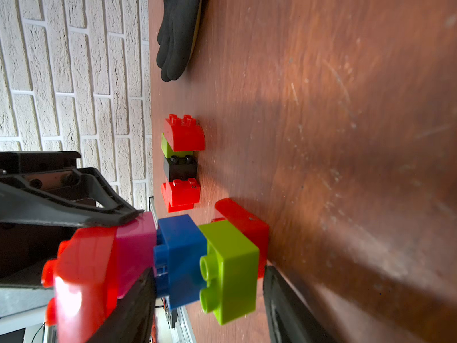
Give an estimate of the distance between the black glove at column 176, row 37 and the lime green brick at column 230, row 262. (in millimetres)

approximately 179 millimetres

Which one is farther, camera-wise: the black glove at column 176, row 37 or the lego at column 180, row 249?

the black glove

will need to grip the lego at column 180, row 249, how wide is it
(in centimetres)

approximately 2.1 centimetres

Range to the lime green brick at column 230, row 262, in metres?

approximately 0.084 metres

